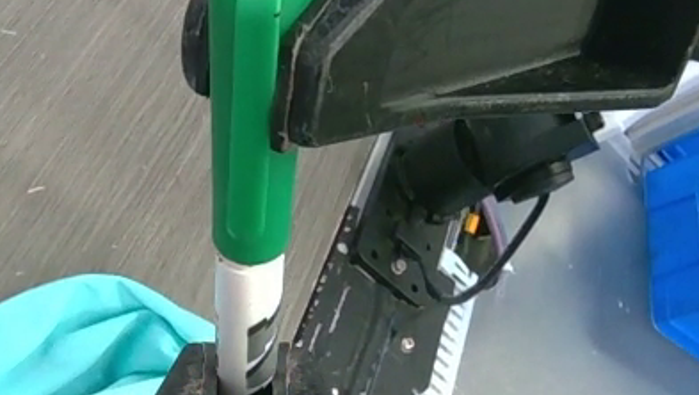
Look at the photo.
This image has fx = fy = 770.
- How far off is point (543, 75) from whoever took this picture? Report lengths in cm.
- Roughly 12.7 centimeters from the viewpoint.
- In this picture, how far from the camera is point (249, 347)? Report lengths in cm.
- About 11.1 centimeters.
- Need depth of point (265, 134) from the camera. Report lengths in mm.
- That's 92 millimeters.
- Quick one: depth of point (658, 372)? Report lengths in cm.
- Close to 73.9 centimeters.
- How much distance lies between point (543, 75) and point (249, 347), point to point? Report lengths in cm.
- Estimated: 6.2 centimeters.
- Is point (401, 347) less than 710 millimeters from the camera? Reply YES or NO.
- YES.
